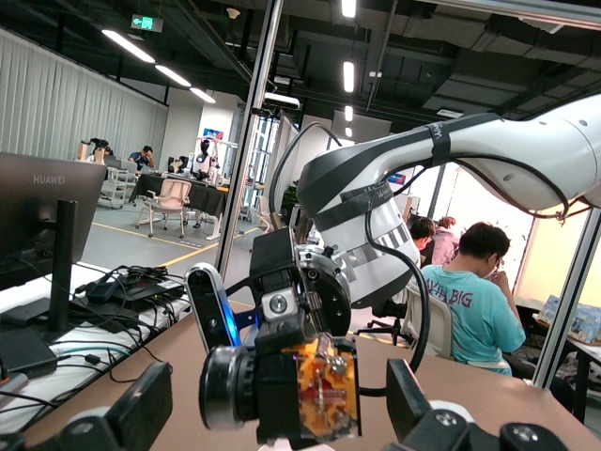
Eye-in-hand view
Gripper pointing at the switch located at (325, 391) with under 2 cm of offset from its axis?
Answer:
no
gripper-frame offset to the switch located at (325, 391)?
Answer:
2.3 cm right; 4.0 cm down; 5.1 cm forward
